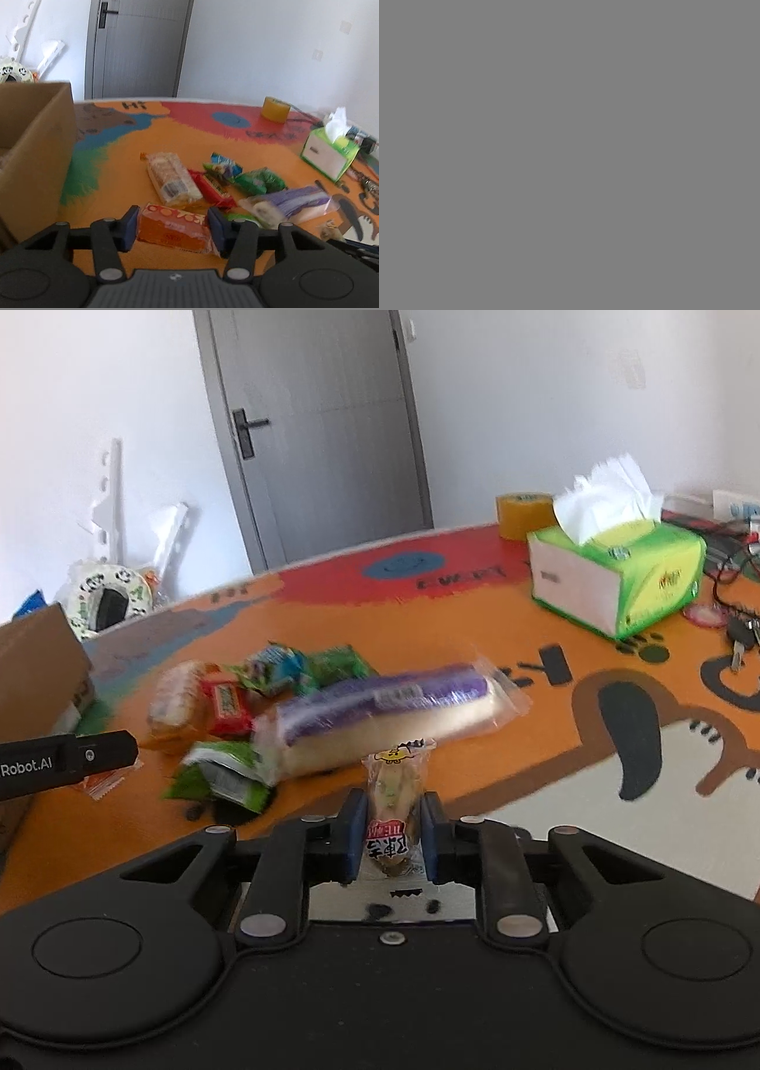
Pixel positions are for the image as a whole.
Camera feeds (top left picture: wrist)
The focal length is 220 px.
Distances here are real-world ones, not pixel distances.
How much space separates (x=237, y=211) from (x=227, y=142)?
0.604ft

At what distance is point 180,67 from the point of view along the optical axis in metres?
1.915

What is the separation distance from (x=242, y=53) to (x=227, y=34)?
0.219 meters

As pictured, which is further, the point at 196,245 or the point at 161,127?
the point at 161,127

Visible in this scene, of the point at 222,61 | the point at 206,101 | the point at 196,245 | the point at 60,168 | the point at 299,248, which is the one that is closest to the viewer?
the point at 299,248

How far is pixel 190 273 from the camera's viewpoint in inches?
2.35

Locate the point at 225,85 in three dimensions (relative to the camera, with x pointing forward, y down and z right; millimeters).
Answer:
(1384, -452, 244)

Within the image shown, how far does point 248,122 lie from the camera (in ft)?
1.655

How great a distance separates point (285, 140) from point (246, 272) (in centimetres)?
44.9

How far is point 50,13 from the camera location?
1151mm

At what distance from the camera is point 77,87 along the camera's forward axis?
62.76 inches

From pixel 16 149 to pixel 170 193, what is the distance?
146mm

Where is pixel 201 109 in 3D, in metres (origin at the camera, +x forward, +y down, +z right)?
(0.512, -0.106, 0.030)

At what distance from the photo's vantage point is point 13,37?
1.025 m

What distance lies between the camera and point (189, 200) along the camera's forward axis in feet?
0.683

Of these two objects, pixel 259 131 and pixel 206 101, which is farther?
pixel 206 101

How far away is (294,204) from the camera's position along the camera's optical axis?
209 mm

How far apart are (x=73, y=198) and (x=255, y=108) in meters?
0.559

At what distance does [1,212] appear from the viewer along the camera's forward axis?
73 mm

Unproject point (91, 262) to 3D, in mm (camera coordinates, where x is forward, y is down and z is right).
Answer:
(148, 89, -78)

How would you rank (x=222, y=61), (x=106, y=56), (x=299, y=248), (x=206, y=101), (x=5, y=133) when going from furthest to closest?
1. (x=106, y=56)
2. (x=222, y=61)
3. (x=206, y=101)
4. (x=5, y=133)
5. (x=299, y=248)

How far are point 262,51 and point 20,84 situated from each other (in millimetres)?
1154
